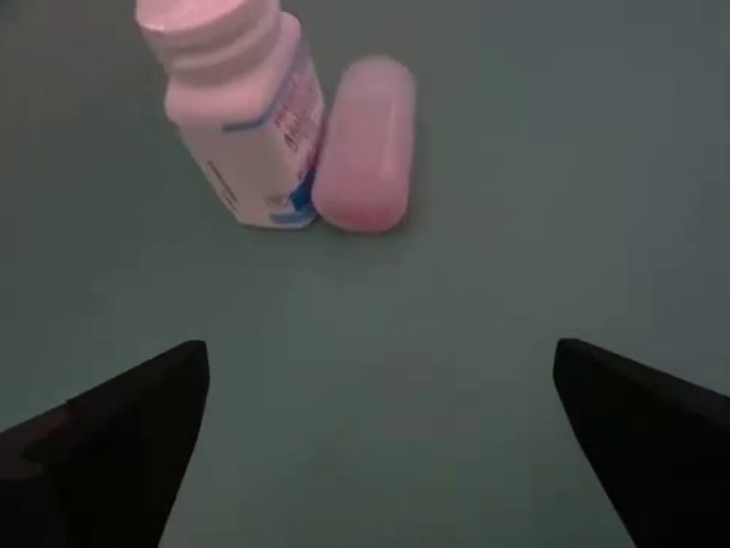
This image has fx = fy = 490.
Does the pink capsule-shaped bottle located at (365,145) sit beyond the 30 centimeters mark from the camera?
no
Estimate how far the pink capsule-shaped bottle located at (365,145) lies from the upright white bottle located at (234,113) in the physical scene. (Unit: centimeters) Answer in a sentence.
From the upright white bottle located at (234,113) to the pink capsule-shaped bottle located at (365,145) it is 4.6 centimeters.
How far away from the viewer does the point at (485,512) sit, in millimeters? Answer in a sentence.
The camera is separated from the point at (485,512) by 134 millimeters.
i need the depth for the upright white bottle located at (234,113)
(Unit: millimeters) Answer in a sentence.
The upright white bottle located at (234,113) is at a depth of 144 millimeters.
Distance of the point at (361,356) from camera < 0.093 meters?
no
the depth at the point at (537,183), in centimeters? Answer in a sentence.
The point at (537,183) appears at a camera distance of 18.5 centimeters.
